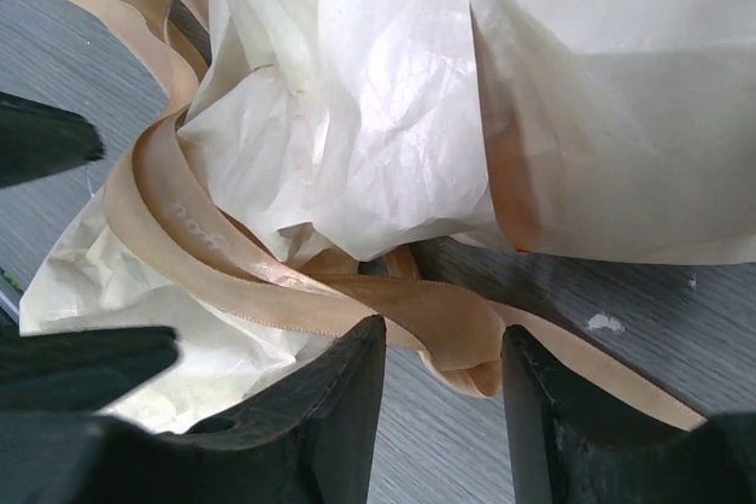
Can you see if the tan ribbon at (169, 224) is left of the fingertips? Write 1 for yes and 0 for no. 1
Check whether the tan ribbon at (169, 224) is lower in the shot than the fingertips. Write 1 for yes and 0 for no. 0
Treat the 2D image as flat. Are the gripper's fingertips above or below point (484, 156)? below
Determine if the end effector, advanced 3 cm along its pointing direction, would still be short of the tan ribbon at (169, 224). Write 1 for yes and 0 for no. 0
